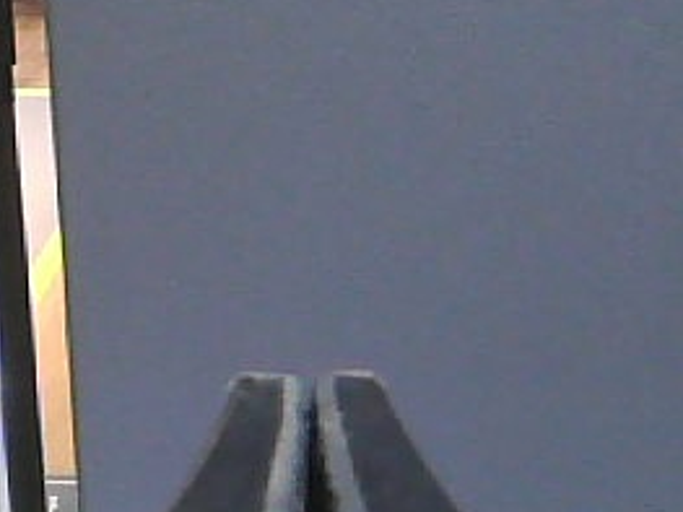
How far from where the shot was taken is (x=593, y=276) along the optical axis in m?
0.515

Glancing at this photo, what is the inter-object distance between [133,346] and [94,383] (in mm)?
23

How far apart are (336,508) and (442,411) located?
447 millimetres

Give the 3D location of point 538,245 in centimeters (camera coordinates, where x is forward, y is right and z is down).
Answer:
(51.0, 7.9, -0.4)

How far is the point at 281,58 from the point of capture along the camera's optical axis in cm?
48.3

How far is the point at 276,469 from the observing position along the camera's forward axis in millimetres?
99

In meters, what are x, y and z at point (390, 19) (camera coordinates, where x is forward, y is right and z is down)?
(0.477, 0.020, -0.088)

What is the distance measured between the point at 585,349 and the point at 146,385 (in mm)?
179

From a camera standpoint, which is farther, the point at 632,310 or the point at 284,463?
the point at 632,310

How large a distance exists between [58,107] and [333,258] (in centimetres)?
12.2

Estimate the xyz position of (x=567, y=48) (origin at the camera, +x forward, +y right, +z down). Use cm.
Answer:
(48.0, 8.6, -7.8)

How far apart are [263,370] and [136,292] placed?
0.199ft

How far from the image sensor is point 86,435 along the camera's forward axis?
54.6 cm

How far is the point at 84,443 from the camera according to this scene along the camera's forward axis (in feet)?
1.791

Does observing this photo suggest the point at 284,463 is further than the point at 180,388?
No

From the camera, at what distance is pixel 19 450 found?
99.1cm

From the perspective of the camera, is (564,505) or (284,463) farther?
(564,505)

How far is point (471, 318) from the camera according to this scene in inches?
20.58

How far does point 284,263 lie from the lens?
51.4 cm

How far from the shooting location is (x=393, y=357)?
52.8 cm

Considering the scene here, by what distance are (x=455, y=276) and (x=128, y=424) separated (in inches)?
5.87
